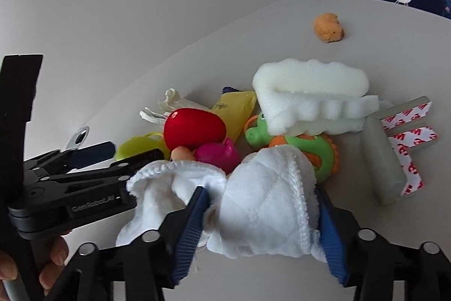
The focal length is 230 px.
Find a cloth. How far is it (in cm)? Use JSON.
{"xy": [267, 211], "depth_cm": 9.3}
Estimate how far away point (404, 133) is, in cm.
14.4
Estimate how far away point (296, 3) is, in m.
0.418
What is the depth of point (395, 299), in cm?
8.7
